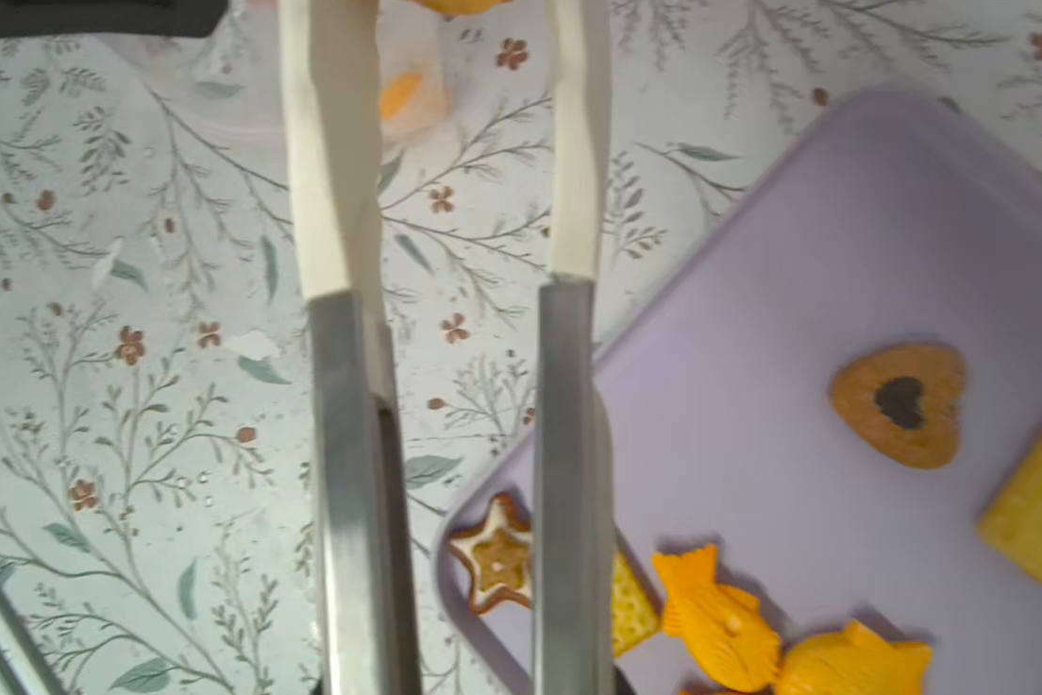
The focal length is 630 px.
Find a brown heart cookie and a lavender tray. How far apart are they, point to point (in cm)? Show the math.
Brown heart cookie: at (894, 395), depth ≈ 27.2 cm
Lavender tray: at (900, 233), depth ≈ 28.9 cm
Offset in the image plane ≈ 6.9 cm
Depth offset = 28.9 - 27.2 = 1.7 cm
Distance = sqrt(offset in the image plane^2 + depth offset^2) = sqrt(6.9^2 + 1.7^2) = 7.1 cm
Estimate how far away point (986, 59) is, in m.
0.293
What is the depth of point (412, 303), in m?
0.323
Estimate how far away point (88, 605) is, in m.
0.332
